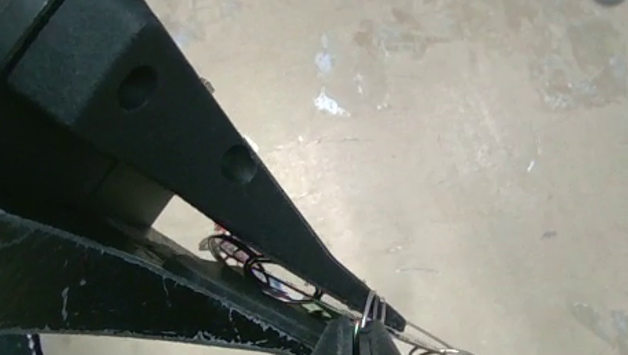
Along the viewing direction, how far away is point (83,289)? Answer in centimeters. Tell me briefly.
Answer:
It's 11.0cm away.
How far into the scene is point (203,73), counting from the camera? Answer in centimeters. Tell me briefly.
Answer:
About 48.7cm from the camera.
For this image, determine the depth of point (587,333). Answer in centimeters. Tell me briefly.
Answer:
Roughly 39.8cm.
point (347,185) further from lens than point (384,354)
True or false?
Answer:
True.
what is distance of point (609,202) to the camera
Answer in centimeters. Tell me briefly.
Answer:
About 42.4cm.
What's the depth of point (259,149) in this frame? Answer in centimeters. Tell me briefly.
Answer:
Point (259,149) sits about 46.3cm away.
